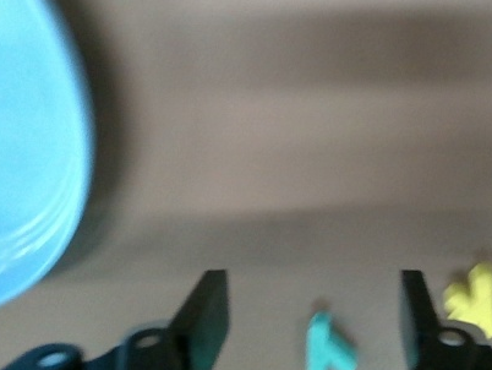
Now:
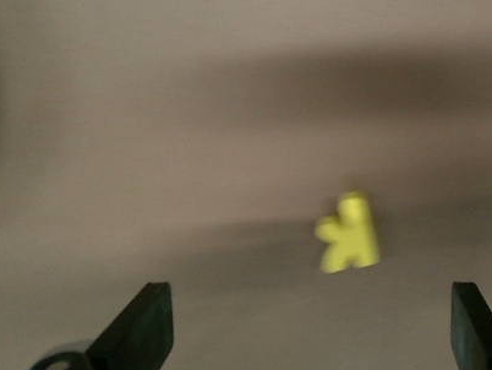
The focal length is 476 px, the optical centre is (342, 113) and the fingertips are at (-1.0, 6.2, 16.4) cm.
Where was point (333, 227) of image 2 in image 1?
[461, 297]
